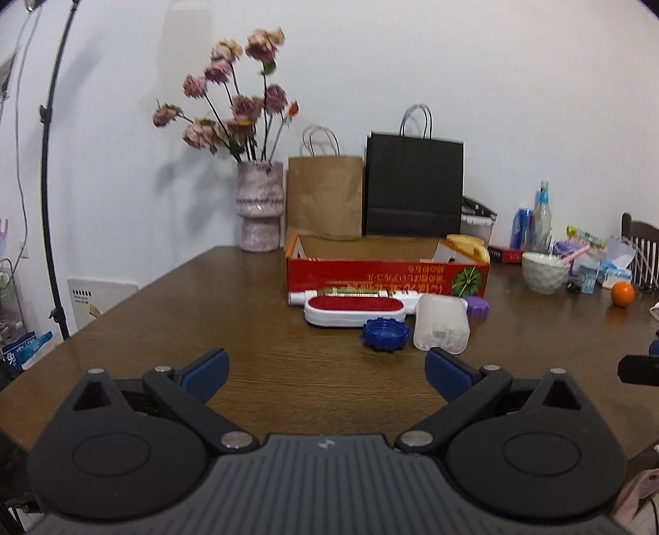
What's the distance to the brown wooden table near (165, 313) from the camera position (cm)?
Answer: 40.3 centimetres
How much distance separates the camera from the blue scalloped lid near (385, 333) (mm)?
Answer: 333 millimetres
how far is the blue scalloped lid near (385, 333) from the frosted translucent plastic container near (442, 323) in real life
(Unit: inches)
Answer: 2.6 inches
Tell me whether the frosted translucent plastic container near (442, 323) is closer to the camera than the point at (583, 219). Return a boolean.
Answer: true
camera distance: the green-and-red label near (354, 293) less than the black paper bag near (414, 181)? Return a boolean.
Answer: true
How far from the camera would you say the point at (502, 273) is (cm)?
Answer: 68.0 centimetres
